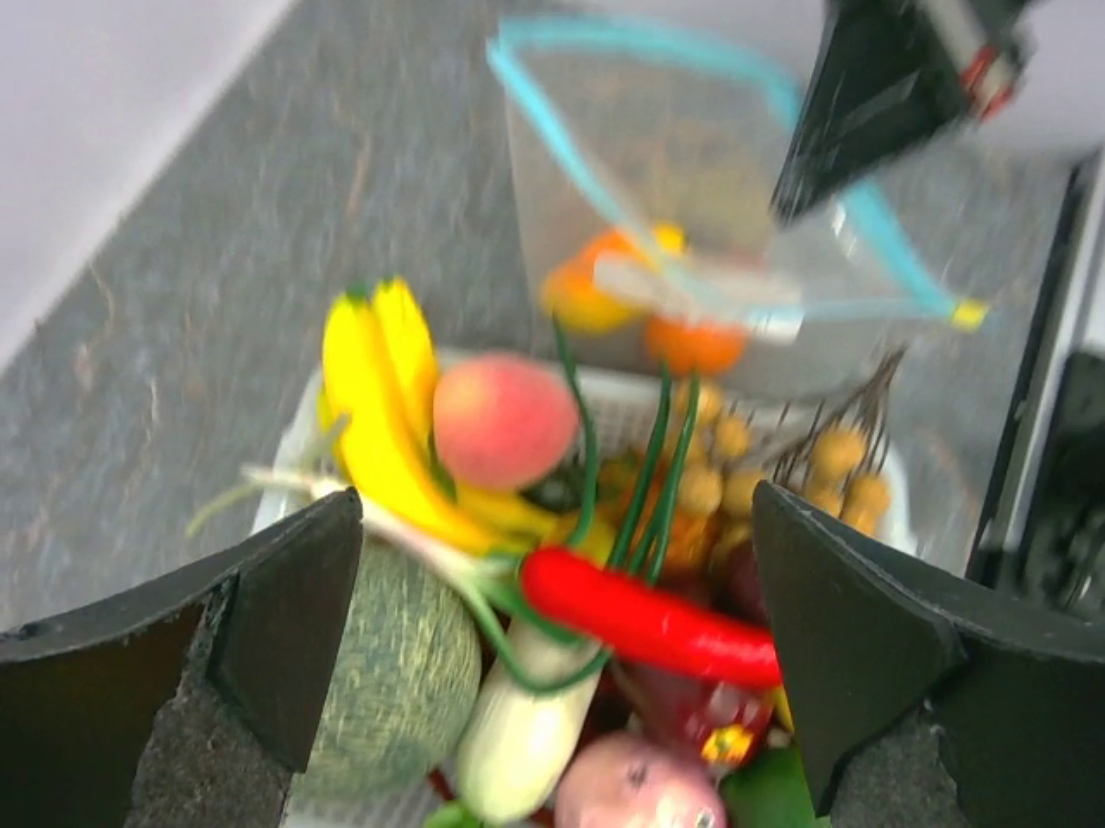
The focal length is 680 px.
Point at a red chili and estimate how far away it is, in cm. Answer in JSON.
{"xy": [648, 621], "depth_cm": 28.0}
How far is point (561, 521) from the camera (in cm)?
36.9
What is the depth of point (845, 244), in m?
0.309
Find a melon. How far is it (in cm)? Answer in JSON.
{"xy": [389, 647], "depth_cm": 28.6}
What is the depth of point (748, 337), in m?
0.478
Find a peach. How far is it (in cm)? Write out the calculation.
Location: (501, 420)
Endpoints: (434, 422), (579, 422)
Size in the image = 579 - 434 = 145 px
Real size ≈ 7.5 cm
Depth = focal length · real size / size in the image = 680 · 7.5 / 145 = 35.2 cm
